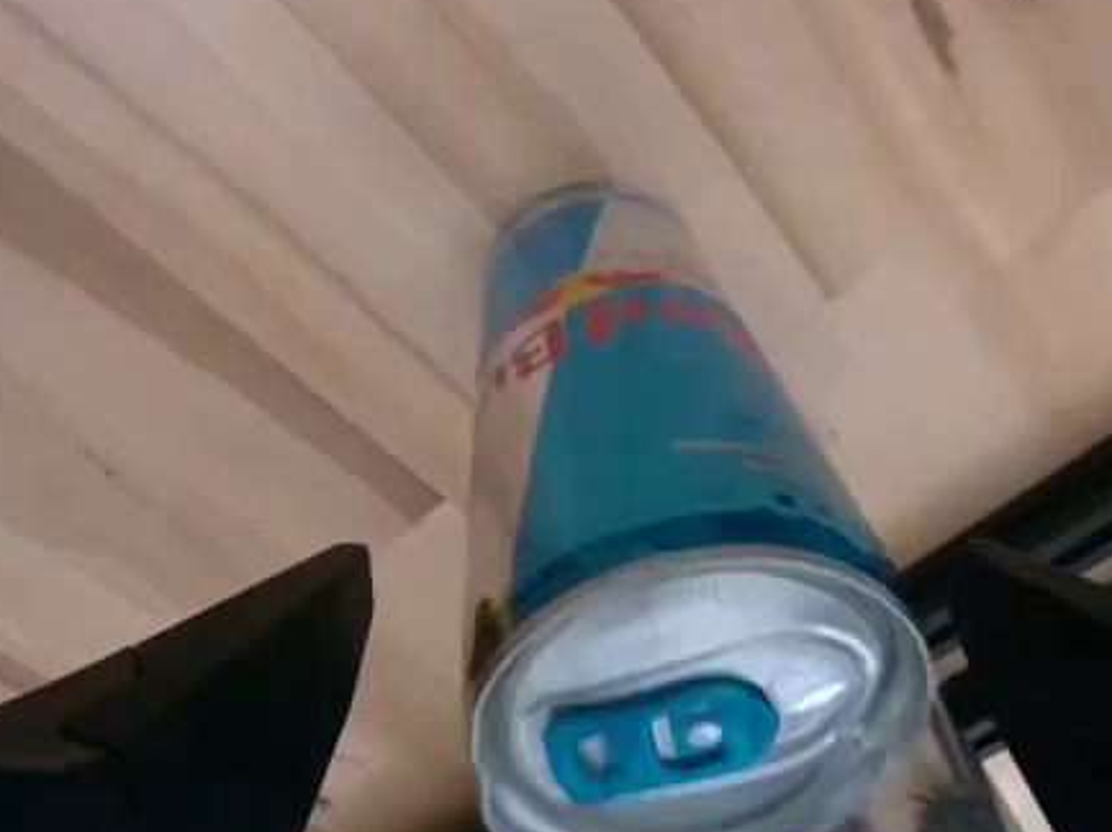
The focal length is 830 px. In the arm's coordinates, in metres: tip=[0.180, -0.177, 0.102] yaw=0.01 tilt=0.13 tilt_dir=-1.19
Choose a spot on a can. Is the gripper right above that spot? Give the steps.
Can: at (697, 658)
Going straight down, the gripper lands at: (672, 569)
Gap right in the picture ~ -0.001 m
Gap up in the picture ~ 0.005 m (measured in the arm's xy plane; from this camera angle, the point appears below the landing spot)
Picture right, in the arm's axes = (cos(yaw), sin(yaw)) = (cos(0.01), sin(0.01)) = (1.000, 0.010)
Picture up, in the arm's axes = (-sin(yaw), cos(yaw)) = (-0.010, 1.000)
Move = gap right * picture right + gap up * picture up = -0.001 * (1.000, 0.010) + 0.005 * (-0.010, 1.000) = (-0.001, 0.005) m
New position = tip + move = (0.180, -0.177) + (-0.001, 0.005) = (0.179, -0.172) m
Length of the move = sqrt((-0.001)**2 + 0.005**2) = 0.005 m
Lined up (within 0.02 m)? 0.005 < 0.02, so yes
